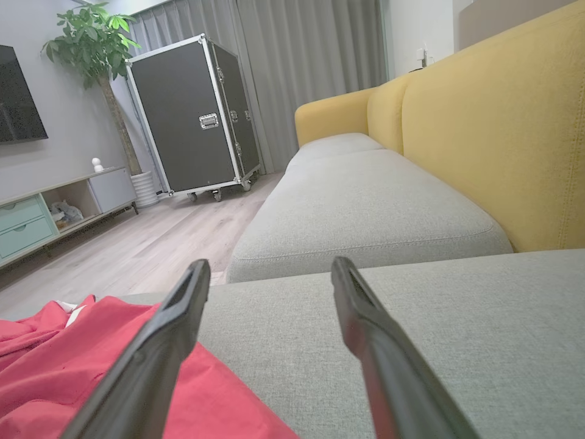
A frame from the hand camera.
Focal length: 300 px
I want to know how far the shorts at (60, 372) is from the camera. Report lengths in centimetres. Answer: 22.2
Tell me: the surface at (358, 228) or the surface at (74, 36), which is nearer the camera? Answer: surface at (358, 228)
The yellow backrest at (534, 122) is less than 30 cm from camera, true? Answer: no
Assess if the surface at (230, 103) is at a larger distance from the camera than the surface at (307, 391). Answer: yes
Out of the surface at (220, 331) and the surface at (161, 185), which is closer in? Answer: surface at (220, 331)
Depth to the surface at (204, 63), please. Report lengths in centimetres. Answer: 240.0
